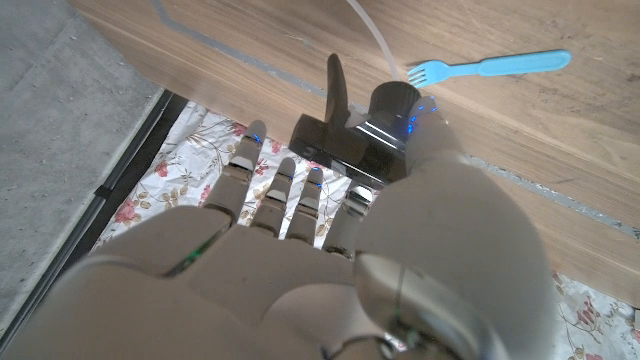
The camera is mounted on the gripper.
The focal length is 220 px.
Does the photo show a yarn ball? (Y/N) N
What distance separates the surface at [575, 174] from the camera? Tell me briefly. 24.2 cm from the camera.
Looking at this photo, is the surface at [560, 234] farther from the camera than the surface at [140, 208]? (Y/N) N
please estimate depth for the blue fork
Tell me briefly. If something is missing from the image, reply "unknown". Approximately 17.5 cm.
